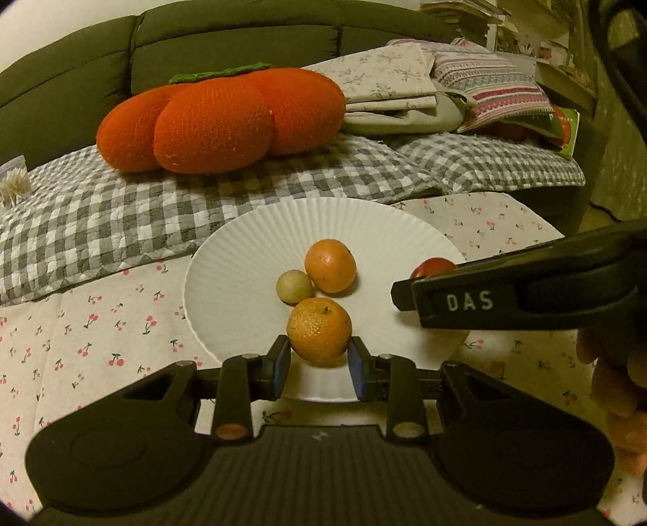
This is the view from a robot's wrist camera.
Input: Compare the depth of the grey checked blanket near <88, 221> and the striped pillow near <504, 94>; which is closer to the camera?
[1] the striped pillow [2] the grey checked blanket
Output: [2]
